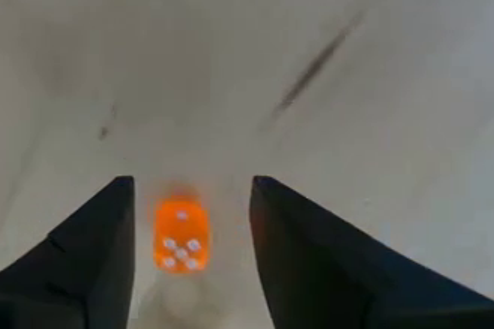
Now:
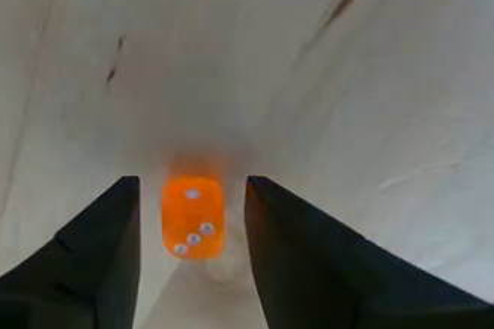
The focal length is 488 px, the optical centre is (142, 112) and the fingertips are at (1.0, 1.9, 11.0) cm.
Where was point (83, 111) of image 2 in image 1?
[77, 156]
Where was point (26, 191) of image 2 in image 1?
[18, 220]
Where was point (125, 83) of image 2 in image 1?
[116, 137]
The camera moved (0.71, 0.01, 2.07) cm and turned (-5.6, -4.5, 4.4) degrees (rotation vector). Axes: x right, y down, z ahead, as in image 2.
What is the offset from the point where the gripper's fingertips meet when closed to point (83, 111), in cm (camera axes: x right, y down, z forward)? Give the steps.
In image 1: (77, 156)
Lens distortion: small
Corrected for the turn = (77, 156) rotated by (5.6, 4.5, -4.4) degrees = (118, 111)
Shift in x = 118 − 83 = 35 px
Pixels from centre = 118 − 142 = -24 px
Depth = (focal length × move right − pixels from centre × move ahead) ÷ shift = (488 × 0.71 − (-24) × 2.07) ÷ 35 = (346.48 − (-49.68)) ÷ 35 = 396.16 ÷ 35 = 11.3 cm
Right of the camera = (x − centre x) × depth ÷ focal length = (83 − 142) × 11.3 ÷ 488 = -1.4 cm
Down from the camera = (y − centre y) × depth ÷ focal length = (111 − 112) × 11.3 ÷ 488 = 0.0 cm
Offset = (right, down, depth) − fingertips = (-1.4, 0.0, 11.3) − (1.0, 1.9, 11.0) = (-2.4, -1.9, 0.3) cm
Between the fingers? maybe
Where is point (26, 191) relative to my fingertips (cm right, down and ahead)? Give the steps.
In image 1: (18, 220)
Lens distortion: small
Corrected for the turn = (18, 220) rotated by (5.6, 4.5, -4.4) degrees = (66, 177)
Shift in x = 66 − 26 = 40 px
Pixels from centre = 66 − 142 = -76 px
Depth = (focal length × move right − pixels from centre × move ahead) ÷ shift = (488 × 0.71 − (-76) × 2.07) ÷ 40 = (346.48 − (-157.32)) ÷ 40 = 503.8 ÷ 40 = 12.6 cm
Right of the camera = (x − centre x) × depth ÷ focal length = (26 − 142) × 12.6 ÷ 488 = -3.0 cm
Down from the camera = (y − centre y) × depth ÷ focal length = (191 − 112) × 12.6 ÷ 488 = 2.0 cm
Offset = (right, down, depth) − fingertips = (-3.0, 2.0, 12.6) − (1.0, 1.9, 11.0) = (-4.0, 0.1, 1.6) cm
Between the fingers? maybe
